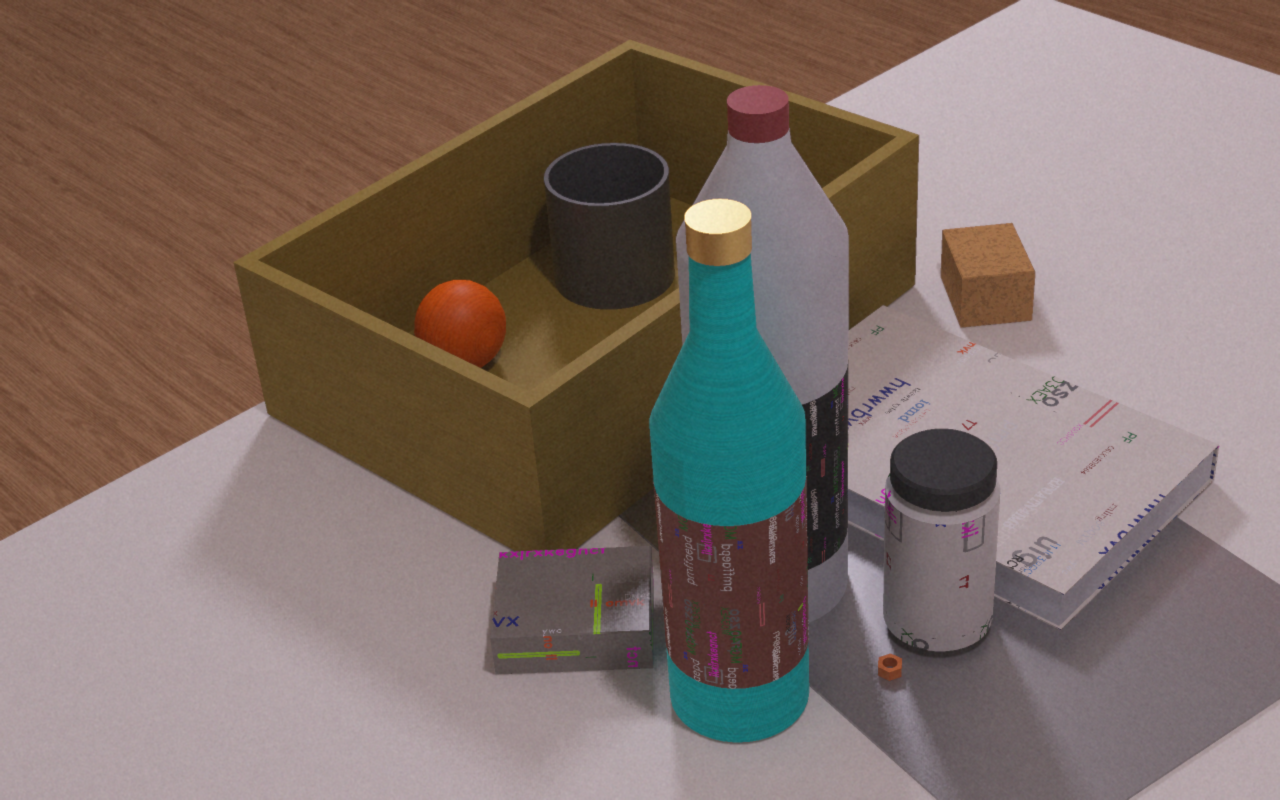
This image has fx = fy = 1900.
**Of the mug located at (610, 235) and the nut located at (891, 662), is the latter farther from the camera? Write 1 for yes and 0 for no.**
0

**What is the true 3D distance from the book located at (1046, 445) to the nut located at (891, 662) in millimetres?**
191

**How far does the camera sit from the bottle located at (731, 502) in millimetres?**
908

**what depth is the book located at (1046, 445) at
I need it in millimetres.**
1147

